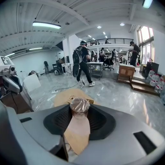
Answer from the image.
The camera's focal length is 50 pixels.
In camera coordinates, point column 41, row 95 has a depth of 1.45 metres.
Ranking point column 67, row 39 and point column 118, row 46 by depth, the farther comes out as point column 118, row 46.
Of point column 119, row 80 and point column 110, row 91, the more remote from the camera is point column 119, row 80.
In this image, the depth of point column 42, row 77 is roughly 3.39 metres.
